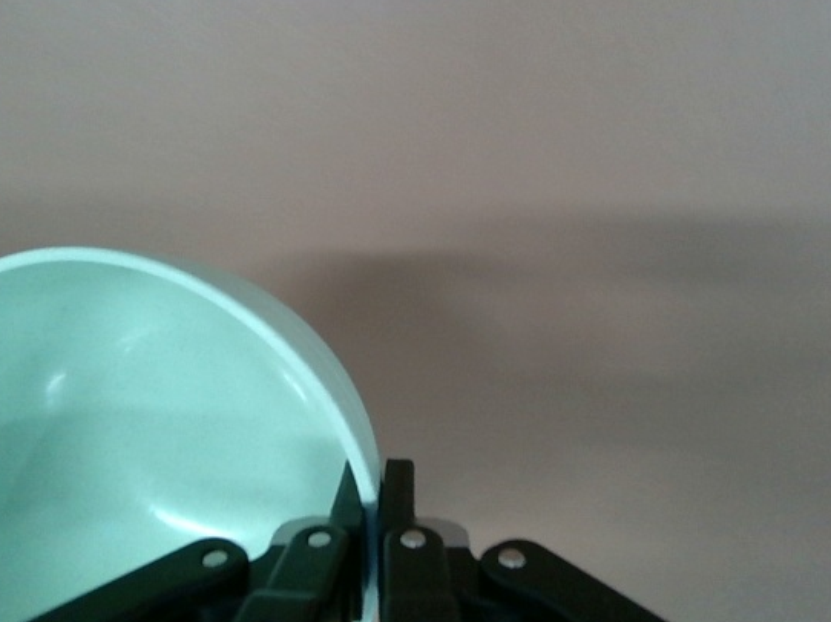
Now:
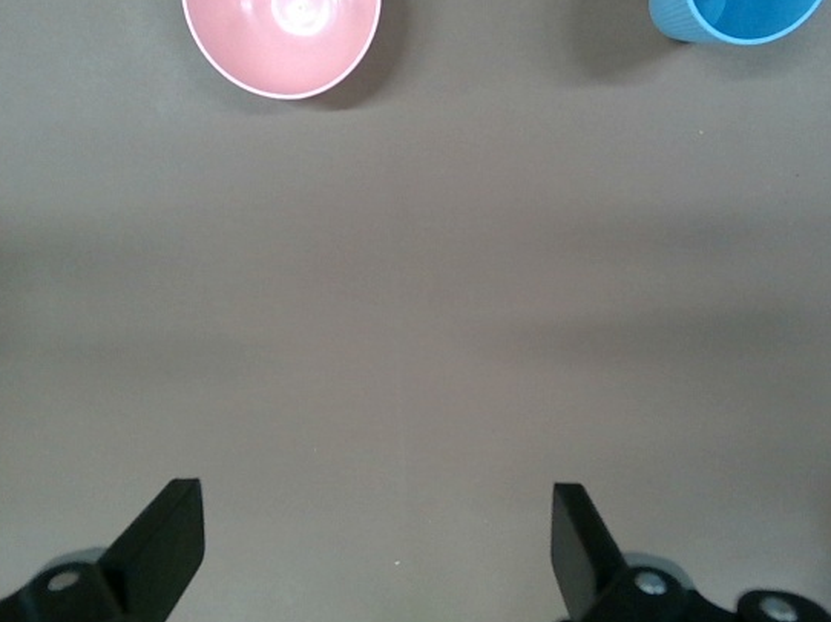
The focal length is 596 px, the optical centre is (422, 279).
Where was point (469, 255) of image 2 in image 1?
[620, 283]
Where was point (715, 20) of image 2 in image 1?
out of view
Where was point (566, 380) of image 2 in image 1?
[755, 513]
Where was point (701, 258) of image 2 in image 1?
out of view
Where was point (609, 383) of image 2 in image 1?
[829, 523]
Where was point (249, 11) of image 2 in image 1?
out of view
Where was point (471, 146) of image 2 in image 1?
[654, 75]
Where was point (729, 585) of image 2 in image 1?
out of view
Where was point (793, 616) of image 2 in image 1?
on the gripper
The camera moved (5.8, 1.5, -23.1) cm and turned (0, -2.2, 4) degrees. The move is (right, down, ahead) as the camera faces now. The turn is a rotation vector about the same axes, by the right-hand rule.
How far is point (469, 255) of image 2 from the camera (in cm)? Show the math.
In image 1: (620, 283)
Lens distortion: small
Corrected for the turn = (620, 283) rotated by (0, 2.2, -4) degrees = (646, 268)
Disparity in x = 646 - 469 = 177 px
Pixels from centre = 646 - 422 = 224 px
Depth = (focal length × move right - pixels from centre × move ahead) / disparity = (596 × 5.8 - 224 × (-23.1)) / 177 = (3456.8 - (-5174.4)) / 177 = 8631.2 / 177 = 48.8 cm
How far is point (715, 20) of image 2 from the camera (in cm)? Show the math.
In image 1: out of view, so can't triangulate
Estimated depth ≈ 43.2 cm
